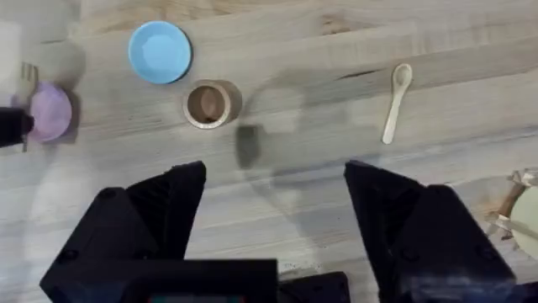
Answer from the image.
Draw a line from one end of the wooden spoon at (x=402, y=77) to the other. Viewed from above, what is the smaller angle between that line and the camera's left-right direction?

83 degrees

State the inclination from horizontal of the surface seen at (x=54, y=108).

8 degrees

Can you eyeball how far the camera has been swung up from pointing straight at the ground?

8 degrees

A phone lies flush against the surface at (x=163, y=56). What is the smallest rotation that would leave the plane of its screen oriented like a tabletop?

1 degree

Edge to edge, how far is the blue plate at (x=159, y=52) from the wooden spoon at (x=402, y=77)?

26.8 cm

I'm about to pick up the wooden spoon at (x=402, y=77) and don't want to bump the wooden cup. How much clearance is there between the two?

19.8 cm

